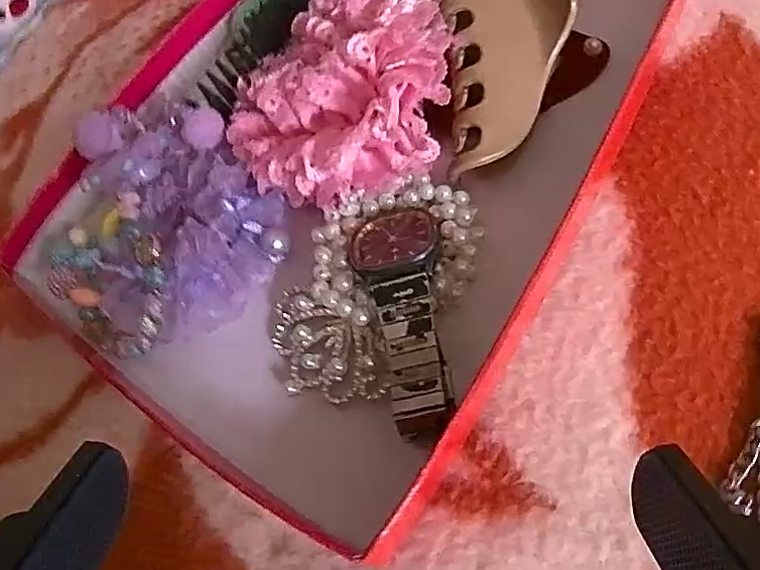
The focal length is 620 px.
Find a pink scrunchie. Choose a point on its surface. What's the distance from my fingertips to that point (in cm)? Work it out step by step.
Where the fingertips would meet: pixel (380, 441), depth ≈ 12.9 cm
Pink scrunchie: pixel (326, 122), depth ≈ 20.8 cm
Forward = object depth - fingertip depth = 20.8 - 12.9 = 7.9 cm
Right of the fingertips ≈ -1.8 cm
Down from the fingertips ≈ -8.7 cm
Straight-line distance = √(forward² + right² + down²) = √(7.9² + (-1.8)² + (-8.7)²) = 11.9 cm
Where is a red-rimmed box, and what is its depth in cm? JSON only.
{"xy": [338, 471], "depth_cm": 18.2}
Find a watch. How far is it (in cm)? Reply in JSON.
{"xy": [393, 254], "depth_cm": 19.4}
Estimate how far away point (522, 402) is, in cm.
18.1
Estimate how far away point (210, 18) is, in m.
0.291
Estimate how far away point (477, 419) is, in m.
0.181
